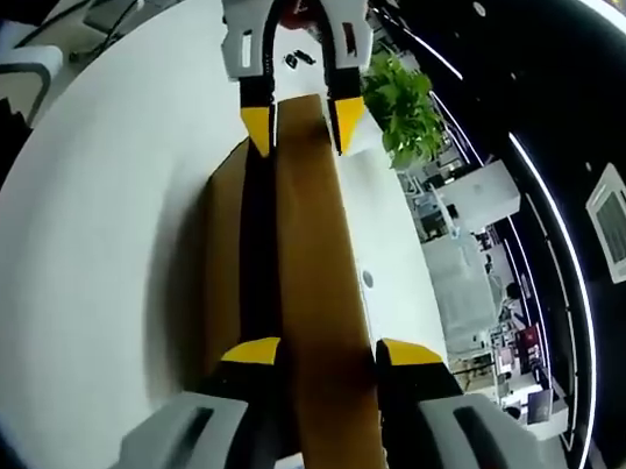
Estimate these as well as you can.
Determine whether the spot at (210,113) is located at a distance greater than 500mm from the camera.
No.

camera-to-spot at (476,291) minus camera-to-spot at (149,400) in millimeters?
745

Looking at this photo, what's the depth of the spot at (198,253) in millimeters?
243

How far is the spot at (342,395) from me, looking through this camera in millimeters?
87

Find the depth of the spot at (244,30). (Unit: millimeters)
115

What's the 3D distance the spot at (244,30) to the spot at (210,113) in millimeters?
251

So how far away from us is the spot at (289,285) in this picture in millimeters?
113

